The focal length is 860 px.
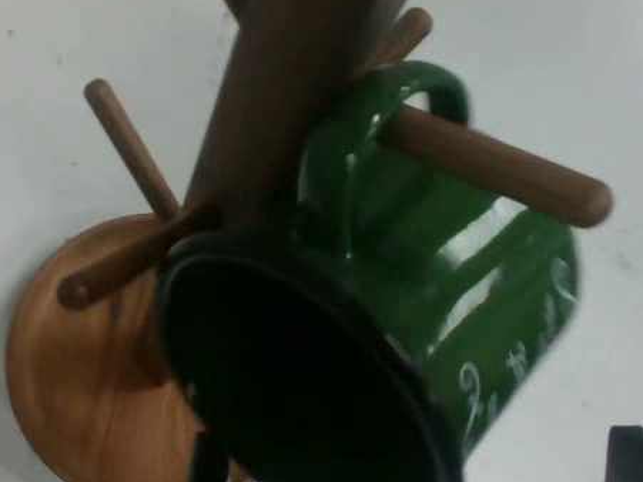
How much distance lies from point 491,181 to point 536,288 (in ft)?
0.13

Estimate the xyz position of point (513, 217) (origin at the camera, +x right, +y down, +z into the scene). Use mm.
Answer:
(45, -5, 203)

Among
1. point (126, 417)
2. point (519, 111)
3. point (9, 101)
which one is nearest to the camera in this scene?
point (126, 417)

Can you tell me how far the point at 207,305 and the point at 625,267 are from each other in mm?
380

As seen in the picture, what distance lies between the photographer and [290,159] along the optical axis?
8.19 inches

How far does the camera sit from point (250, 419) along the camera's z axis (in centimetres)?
24.0

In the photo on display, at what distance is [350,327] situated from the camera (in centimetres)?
17.3

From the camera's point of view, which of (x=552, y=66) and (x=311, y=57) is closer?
(x=311, y=57)

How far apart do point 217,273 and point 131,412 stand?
219mm

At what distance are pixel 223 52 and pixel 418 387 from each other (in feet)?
1.26

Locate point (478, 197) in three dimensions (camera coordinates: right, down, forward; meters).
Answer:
(0.036, -0.010, 0.201)

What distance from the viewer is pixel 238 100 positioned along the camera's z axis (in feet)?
0.67

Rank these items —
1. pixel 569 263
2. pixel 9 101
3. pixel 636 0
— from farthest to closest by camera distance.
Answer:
pixel 636 0
pixel 9 101
pixel 569 263

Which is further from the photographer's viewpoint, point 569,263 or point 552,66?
point 552,66

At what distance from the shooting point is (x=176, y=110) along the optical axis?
19.48 inches

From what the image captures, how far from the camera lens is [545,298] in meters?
0.21

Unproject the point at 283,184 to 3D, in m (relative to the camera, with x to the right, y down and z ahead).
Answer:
(-0.010, -0.014, 0.218)

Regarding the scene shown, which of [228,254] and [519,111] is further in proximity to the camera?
[519,111]

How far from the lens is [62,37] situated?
49.0cm

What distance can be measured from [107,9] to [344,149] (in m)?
0.37

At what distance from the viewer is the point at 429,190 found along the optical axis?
199mm

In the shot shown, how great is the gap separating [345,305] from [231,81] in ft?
0.21

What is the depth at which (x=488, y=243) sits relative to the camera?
0.647 feet
